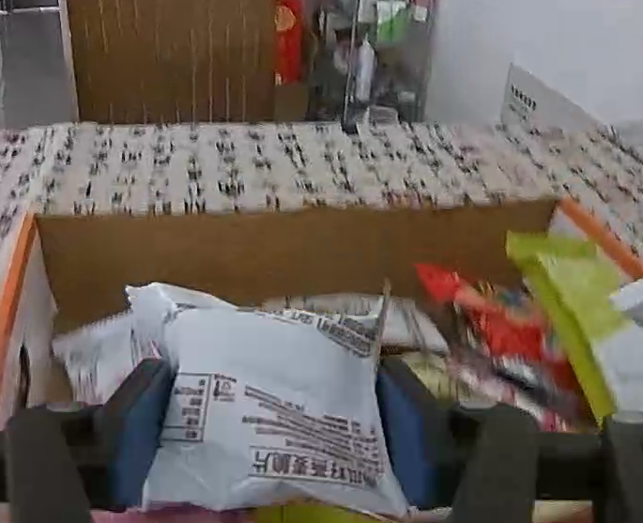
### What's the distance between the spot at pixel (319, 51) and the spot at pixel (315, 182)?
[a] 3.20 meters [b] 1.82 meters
[b] 1.82 meters

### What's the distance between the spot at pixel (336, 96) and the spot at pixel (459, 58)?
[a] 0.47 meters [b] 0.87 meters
[a] 0.47 meters

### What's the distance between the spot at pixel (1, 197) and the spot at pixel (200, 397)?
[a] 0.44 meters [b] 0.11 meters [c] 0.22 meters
[a] 0.44 meters

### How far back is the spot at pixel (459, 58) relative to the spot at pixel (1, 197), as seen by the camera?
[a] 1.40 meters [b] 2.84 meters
[a] 1.40 meters

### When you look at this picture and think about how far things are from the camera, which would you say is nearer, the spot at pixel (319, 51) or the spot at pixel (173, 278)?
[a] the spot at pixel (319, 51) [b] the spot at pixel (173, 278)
[b] the spot at pixel (173, 278)

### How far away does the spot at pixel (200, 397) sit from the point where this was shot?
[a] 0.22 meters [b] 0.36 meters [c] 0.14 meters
[c] 0.14 meters

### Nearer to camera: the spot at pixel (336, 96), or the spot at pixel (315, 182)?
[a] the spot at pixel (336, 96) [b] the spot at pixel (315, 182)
[b] the spot at pixel (315, 182)

